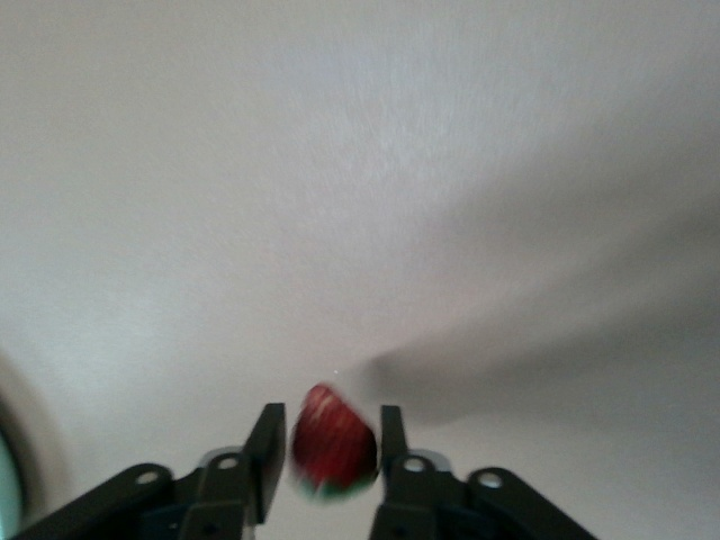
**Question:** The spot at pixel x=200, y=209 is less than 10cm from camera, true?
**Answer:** no

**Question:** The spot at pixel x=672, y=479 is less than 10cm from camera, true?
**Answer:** no

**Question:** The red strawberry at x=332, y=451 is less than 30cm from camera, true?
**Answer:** yes

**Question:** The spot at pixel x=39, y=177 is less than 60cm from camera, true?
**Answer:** yes

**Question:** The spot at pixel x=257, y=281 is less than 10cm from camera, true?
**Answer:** no

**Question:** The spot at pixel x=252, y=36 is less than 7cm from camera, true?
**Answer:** no

